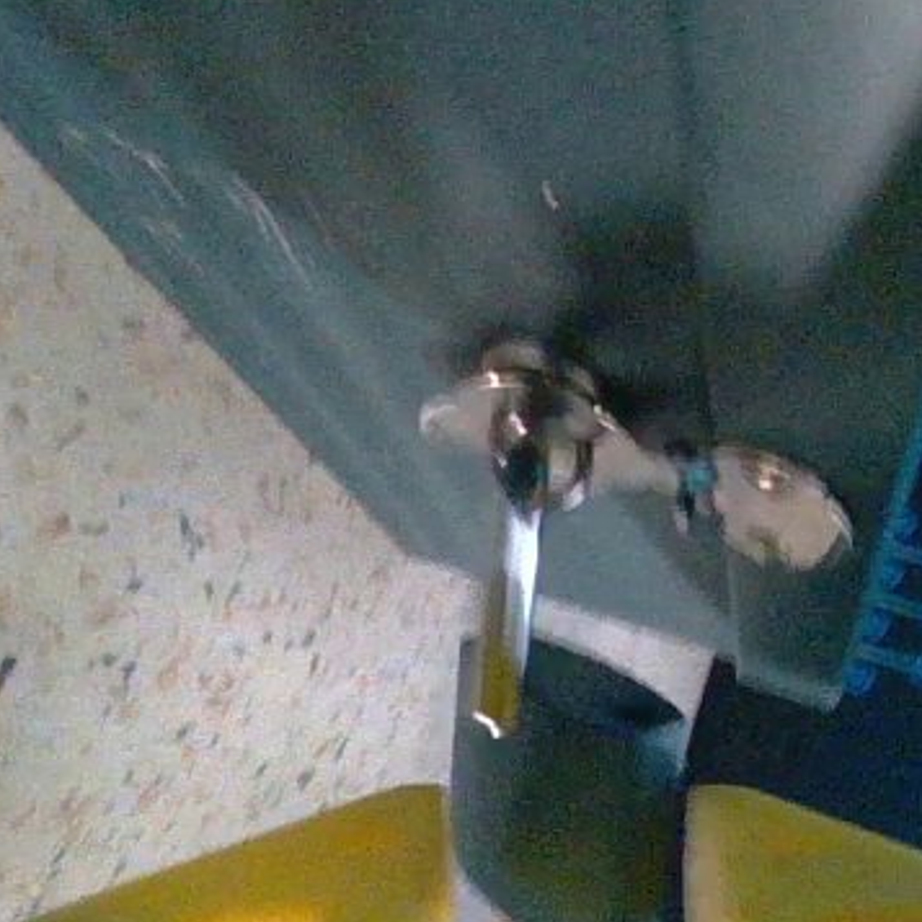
Where is the padlock located at column 553, row 794 vertically relative to where my hand is pointing, in the wrist camera image, in inches?
=> Up: 0.1 in.
